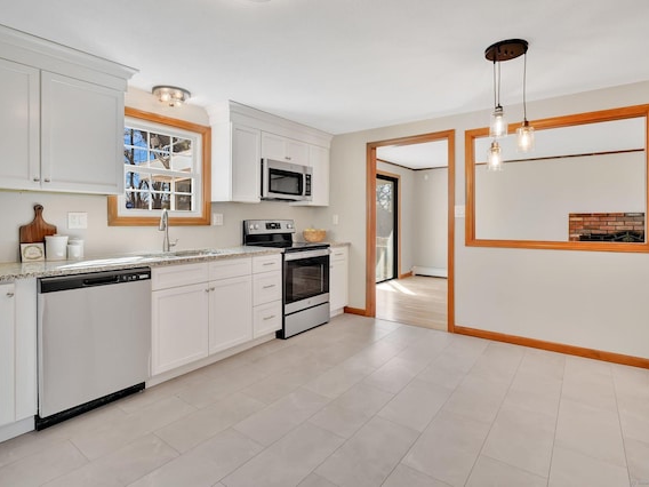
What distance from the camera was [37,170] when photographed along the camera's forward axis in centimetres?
226

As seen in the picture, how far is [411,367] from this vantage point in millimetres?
2924

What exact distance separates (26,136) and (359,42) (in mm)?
2112

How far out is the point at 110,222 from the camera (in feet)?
9.38

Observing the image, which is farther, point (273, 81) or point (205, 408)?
point (273, 81)

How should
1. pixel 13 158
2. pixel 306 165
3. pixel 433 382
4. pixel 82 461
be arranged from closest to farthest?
pixel 82 461 → pixel 13 158 → pixel 433 382 → pixel 306 165

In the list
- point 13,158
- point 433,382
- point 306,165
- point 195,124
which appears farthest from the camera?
point 306,165

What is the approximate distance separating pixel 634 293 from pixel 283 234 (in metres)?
3.35

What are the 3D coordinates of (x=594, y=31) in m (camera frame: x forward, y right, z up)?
(2.15, 1.59, 1.25)

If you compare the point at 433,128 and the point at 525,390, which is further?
the point at 433,128

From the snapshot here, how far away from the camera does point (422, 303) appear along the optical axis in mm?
5183

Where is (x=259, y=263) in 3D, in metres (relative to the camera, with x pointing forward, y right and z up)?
(3.35, -0.59, -0.18)

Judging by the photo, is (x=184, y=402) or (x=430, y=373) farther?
(x=430, y=373)

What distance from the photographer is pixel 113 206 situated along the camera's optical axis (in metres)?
2.88

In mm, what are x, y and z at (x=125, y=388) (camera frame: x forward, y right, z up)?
(2379, -1293, -937)

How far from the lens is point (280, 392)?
8.18 ft

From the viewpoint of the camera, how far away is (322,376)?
8.99 feet

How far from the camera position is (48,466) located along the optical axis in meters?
1.74

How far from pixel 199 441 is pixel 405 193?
20.8ft

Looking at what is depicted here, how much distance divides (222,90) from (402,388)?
2760 millimetres

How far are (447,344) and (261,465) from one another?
7.42ft

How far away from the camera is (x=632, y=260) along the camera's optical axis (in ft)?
9.77

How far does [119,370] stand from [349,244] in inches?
113
